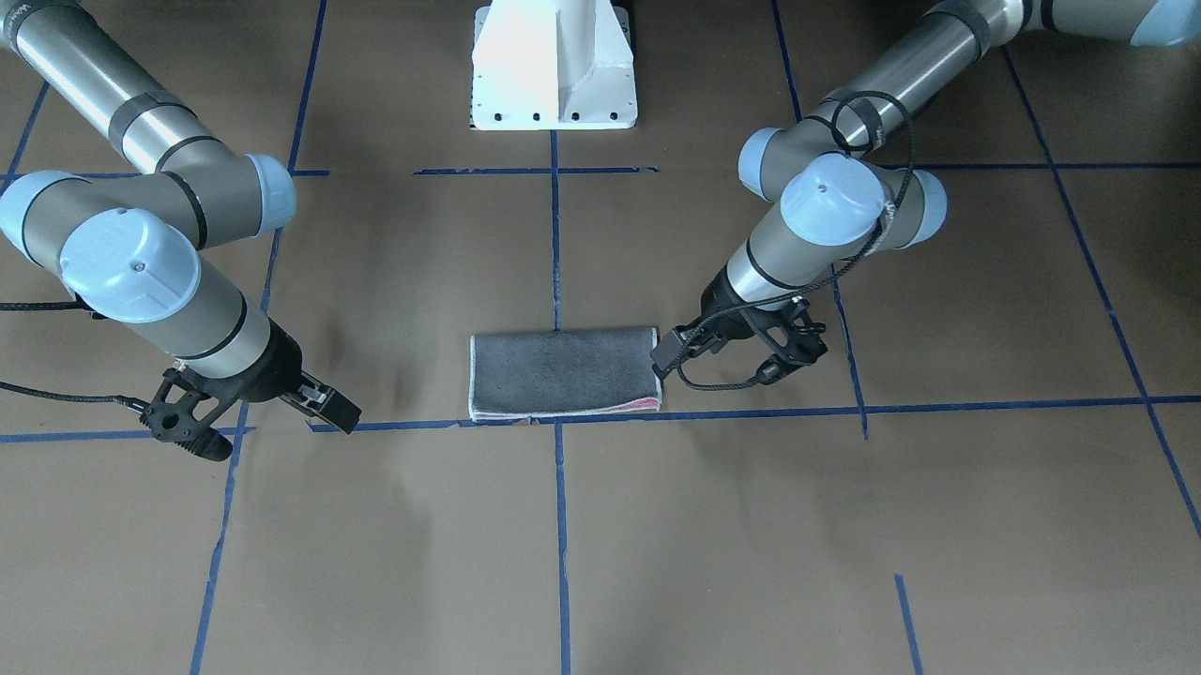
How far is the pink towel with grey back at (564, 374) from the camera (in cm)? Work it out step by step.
Endpoints: (563, 332), (566, 416)
True size ≈ 11.4 cm
Size in pixels = sqrt((566 - 563)^2 + (416 - 332)^2) = 84 px
Focal length ≈ 650 px
Distance = focal length * true size / size in pixels = 650 * 11.4 / 84 = 88.2 cm
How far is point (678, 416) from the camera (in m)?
0.842
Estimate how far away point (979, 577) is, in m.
0.778
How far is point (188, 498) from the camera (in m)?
0.776
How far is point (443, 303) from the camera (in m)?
0.893
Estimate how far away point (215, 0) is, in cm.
111.0
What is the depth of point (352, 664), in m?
0.709
